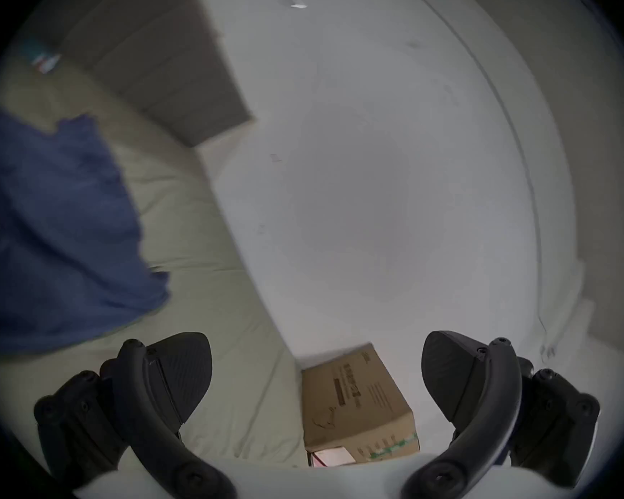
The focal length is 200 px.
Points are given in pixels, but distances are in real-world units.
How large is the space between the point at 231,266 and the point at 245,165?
0.536 meters

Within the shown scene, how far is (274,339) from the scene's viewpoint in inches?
44.52

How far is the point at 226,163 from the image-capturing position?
987 mm

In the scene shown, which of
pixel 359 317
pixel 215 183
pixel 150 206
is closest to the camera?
pixel 150 206

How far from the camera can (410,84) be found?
1.004 meters

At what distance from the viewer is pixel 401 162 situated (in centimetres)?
109.1

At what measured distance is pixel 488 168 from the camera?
1165mm

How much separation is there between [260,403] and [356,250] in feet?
2.931

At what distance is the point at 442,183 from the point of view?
1.144m

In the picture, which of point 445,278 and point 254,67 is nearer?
point 254,67

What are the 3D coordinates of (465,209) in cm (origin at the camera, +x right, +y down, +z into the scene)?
(111.5, -28.2, 119.6)

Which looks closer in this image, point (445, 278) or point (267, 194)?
point (267, 194)

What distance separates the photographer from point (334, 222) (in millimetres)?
1106

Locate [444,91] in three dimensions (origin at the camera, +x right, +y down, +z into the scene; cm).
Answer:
(101.4, -120.4, 102.7)

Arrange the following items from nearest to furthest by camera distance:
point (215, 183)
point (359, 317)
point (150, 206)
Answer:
point (150, 206) → point (215, 183) → point (359, 317)

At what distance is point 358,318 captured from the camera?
1213 millimetres

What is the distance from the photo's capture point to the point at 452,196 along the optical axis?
1.167m

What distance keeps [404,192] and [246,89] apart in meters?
1.140

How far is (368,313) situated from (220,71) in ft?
4.747

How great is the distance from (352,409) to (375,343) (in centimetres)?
57.4

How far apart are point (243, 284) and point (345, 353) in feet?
2.601

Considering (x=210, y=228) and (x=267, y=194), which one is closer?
(x=210, y=228)

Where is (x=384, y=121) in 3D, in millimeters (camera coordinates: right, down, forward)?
(439, -778, 1038)
